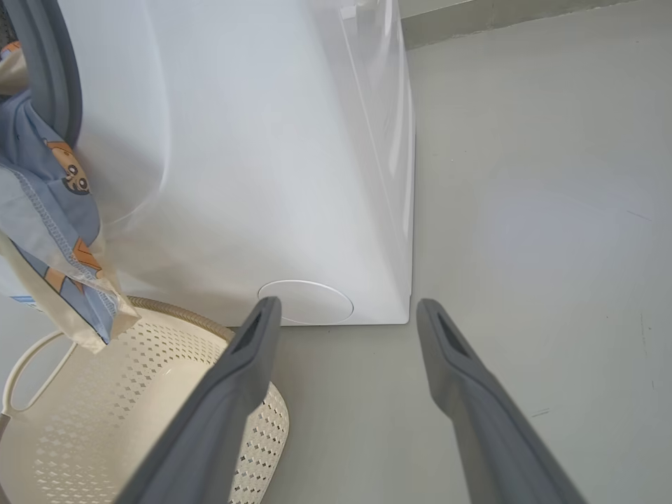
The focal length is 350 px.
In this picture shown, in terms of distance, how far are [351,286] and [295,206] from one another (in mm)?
115

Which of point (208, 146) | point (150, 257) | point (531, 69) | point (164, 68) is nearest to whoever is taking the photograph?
point (164, 68)

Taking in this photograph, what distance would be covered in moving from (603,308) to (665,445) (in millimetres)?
129

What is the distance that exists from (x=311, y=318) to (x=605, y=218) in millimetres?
371

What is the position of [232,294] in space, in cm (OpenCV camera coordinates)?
(-11.4, 4.7, 38.6)

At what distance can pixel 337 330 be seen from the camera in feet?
1.408

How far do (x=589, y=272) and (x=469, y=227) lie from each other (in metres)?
0.144

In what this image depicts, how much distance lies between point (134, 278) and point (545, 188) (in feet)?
1.744

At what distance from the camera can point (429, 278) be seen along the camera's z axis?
43.3 cm

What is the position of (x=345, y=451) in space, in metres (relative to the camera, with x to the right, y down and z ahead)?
(0.009, 0.199, 0.345)

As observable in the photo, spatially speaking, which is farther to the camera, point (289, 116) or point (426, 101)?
point (426, 101)

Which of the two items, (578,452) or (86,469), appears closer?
(578,452)

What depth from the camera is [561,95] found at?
1.853 feet

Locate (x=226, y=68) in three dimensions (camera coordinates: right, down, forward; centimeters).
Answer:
(-5.4, -9.0, 16.9)

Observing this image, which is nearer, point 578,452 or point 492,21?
point 578,452

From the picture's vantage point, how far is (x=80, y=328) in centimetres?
30.8

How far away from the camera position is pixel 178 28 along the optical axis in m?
0.157

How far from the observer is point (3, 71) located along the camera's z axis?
0.731 feet

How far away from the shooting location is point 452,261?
1.438 feet

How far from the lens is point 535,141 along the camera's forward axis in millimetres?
521

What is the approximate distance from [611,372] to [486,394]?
34.3cm

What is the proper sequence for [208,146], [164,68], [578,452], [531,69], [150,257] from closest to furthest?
[164,68]
[208,146]
[578,452]
[150,257]
[531,69]

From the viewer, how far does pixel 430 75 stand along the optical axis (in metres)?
0.725
